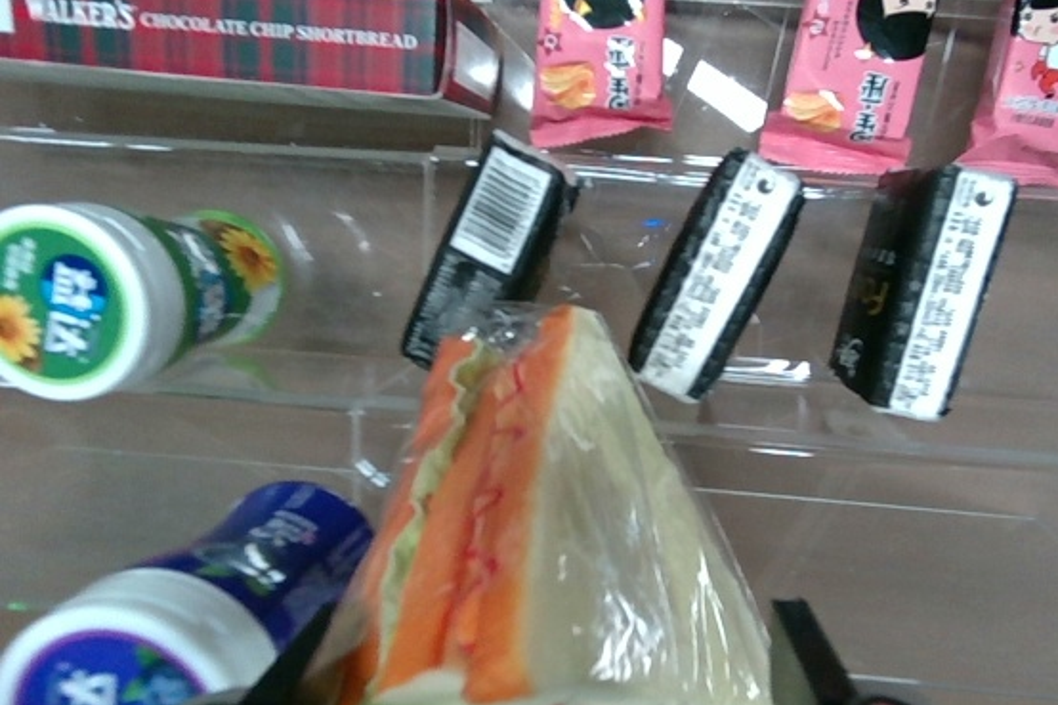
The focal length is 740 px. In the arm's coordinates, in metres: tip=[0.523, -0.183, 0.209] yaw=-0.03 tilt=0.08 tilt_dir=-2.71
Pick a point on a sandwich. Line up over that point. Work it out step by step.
Sandwich: pixel (554, 558)
Where the gripper would land: (573, 611)
Offset right in the picture: about -0.002 m
Offset up in the picture: about 0.017 m
Picture right, in the arm's axes = (cos(yaw), sin(yaw)) = (cos(-0.03), sin(-0.03)) = (1.000, -0.030)
Picture up, in the arm's axes = (-sin(yaw), cos(yaw)) = (0.030, 1.000)
Move = offset right * picture right + offset up * picture up = -0.002 * (1.000, -0.030) + 0.017 * (0.030, 1.000) = (-0.001, 0.017) m
Target = tip + move = (0.523, -0.183) + (-0.001, 0.017) = (0.522, -0.166) m
Length of the move = sqrt((-0.001)^2 + 0.017^2) = 0.017 m
Lined up to begin with (within 0.02 m)? 0.017 < 0.02, so yes
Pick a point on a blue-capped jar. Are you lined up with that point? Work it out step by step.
Blue-capped jar: pixel (153, 637)
Where the gripper would land: (573, 611)
Offset right in the picture: about -0.083 m
Offset up in the picture: about 0.001 m
Picture right, in the arm's axes = (cos(yaw), sin(yaw)) = (cos(-0.03), sin(-0.03)) = (1.000, -0.030)
Picture up, in the arm's axes = (-sin(yaw), cos(yaw)) = (0.030, 1.000)
Move = offset right * picture right + offset up * picture up = -0.083 * (1.000, -0.030) + 0.001 * (0.030, 1.000) = (-0.083, 0.003) m
Target = tip + move = (0.523, -0.183) + (-0.083, 0.003) = (0.440, -0.180) m
Length of the move = sqrt((-0.083)^2 + 0.003^2) = 0.083 m
Lined up (within 0.02 m)? 0.083 >= 0.02, so no
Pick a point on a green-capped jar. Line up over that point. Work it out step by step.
Green-capped jar: pixel (107, 300)
Where the gripper would land: (573, 611)
Offset right in the picture: about -0.132 m
Offset up in the picture: about 0.063 m
Picture right, in the arm's axes = (cos(yaw), sin(yaw)) = (cos(-0.03), sin(-0.03)) = (1.000, -0.030)
Picture up, in the arm's axes = (-sin(yaw), cos(yaw)) = (0.030, 1.000)
Move = offset right * picture right + offset up * picture up = -0.132 * (1.000, -0.030) + 0.063 * (0.030, 1.000) = (-0.130, 0.067) m
Target = tip + move = (0.523, -0.183) + (-0.130, 0.067) = (0.393, -0.116) m
Length of the move = sqrt((-0.130)^2 + 0.067^2) = 0.146 m
Lined up to begin with (within 0.02 m)? 0.146 >= 0.02, so no
